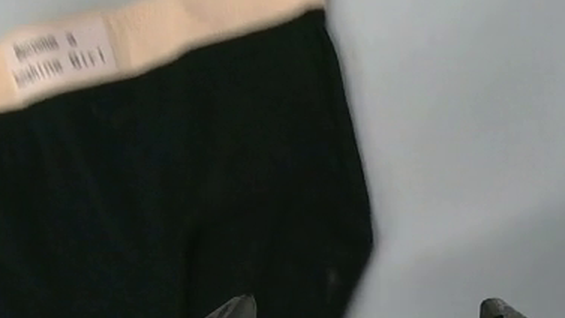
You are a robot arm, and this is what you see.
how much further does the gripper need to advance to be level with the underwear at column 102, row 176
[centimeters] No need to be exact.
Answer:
14 cm.
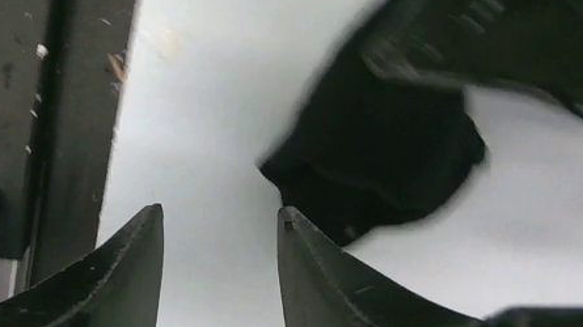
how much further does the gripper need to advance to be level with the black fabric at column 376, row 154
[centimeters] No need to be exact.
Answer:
5 cm.
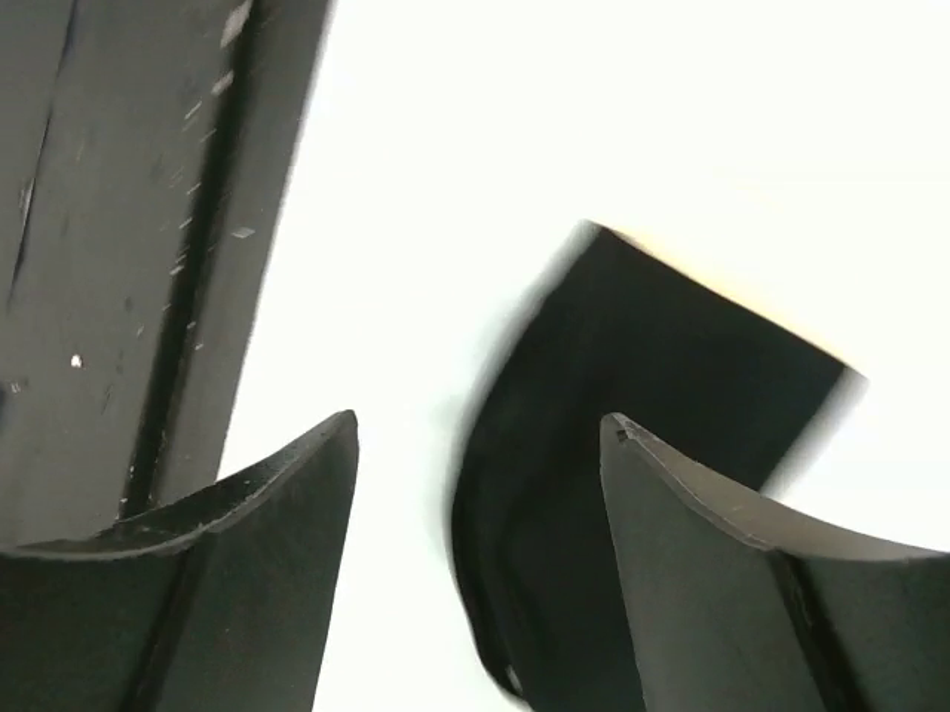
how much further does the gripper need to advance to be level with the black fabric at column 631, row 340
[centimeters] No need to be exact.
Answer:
8 cm.
